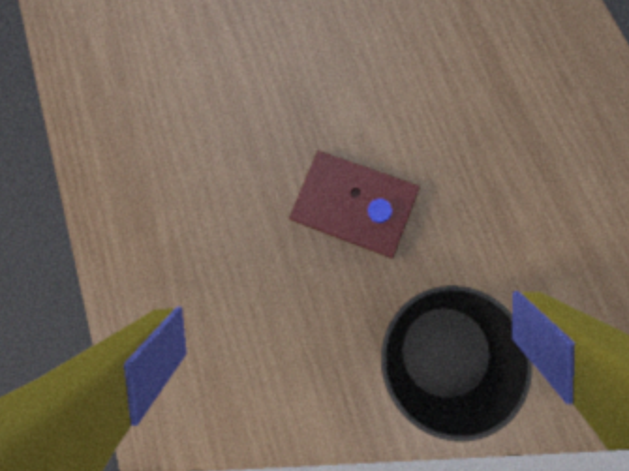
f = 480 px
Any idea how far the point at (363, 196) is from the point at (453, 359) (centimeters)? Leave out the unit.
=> 11.0
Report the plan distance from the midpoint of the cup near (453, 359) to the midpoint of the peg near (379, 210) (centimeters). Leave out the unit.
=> 9.1
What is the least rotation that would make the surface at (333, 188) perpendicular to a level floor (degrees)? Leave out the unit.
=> 90
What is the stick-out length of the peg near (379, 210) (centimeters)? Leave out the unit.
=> 0.6
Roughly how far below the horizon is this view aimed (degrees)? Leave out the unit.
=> 76
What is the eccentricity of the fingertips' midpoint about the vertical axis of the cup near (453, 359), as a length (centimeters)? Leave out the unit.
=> 4.5
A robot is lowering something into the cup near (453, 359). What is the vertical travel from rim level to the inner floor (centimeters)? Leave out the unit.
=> 5.3
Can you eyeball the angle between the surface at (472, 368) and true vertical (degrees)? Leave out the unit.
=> 89
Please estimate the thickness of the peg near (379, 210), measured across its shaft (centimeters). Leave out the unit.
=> 1.4
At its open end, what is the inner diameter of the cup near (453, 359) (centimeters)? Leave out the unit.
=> 6.6
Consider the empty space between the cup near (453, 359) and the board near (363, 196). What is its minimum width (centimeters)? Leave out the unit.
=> 3.3
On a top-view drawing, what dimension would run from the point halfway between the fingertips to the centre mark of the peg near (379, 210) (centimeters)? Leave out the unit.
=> 6.4
